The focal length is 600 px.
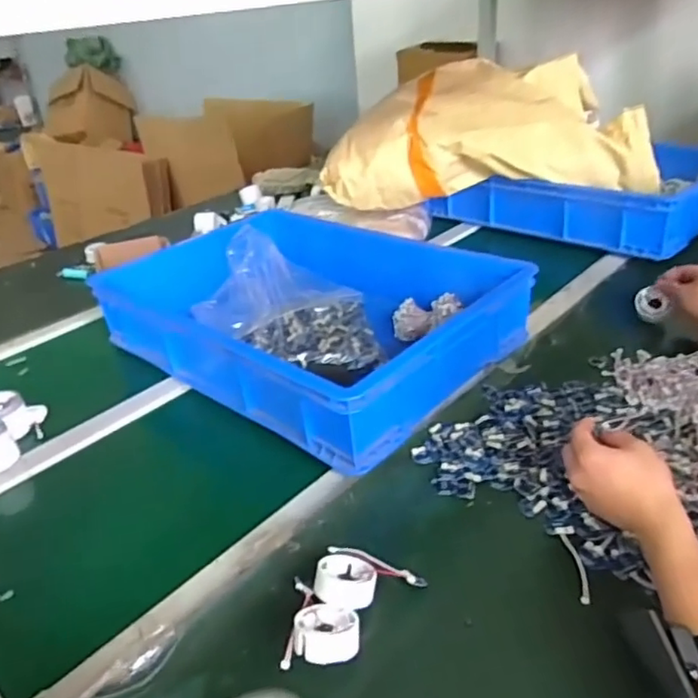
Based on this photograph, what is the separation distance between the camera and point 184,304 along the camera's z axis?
0.994m

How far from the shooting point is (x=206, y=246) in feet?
3.228

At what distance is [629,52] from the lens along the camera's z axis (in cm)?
170.2

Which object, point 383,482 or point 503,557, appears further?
point 383,482

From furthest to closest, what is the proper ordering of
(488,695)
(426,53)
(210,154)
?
(210,154) → (426,53) → (488,695)

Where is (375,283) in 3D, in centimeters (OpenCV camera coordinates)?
(4.6, -11.6, 107.3)

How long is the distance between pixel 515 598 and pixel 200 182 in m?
2.379

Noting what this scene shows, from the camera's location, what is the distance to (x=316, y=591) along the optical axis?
0.546 m

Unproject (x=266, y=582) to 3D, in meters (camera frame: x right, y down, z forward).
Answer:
(-0.079, 0.223, 0.574)

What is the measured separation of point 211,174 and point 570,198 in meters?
1.783

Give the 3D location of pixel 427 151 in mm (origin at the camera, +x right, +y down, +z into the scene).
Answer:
(157, -397, 1208)

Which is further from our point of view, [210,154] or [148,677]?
[210,154]

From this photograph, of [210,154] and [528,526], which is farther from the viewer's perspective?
[210,154]

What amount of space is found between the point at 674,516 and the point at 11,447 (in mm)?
759

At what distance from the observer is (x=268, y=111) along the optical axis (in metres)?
2.502

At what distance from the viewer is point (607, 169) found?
3.839 feet

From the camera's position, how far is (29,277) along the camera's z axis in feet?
4.372

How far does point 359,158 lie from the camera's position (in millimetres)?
1237

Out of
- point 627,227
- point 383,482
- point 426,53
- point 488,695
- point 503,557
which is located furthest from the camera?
point 426,53

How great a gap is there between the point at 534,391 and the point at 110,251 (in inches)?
36.06

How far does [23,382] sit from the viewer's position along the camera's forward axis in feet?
3.174

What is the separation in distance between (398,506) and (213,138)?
2360mm

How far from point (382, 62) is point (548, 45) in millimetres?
742
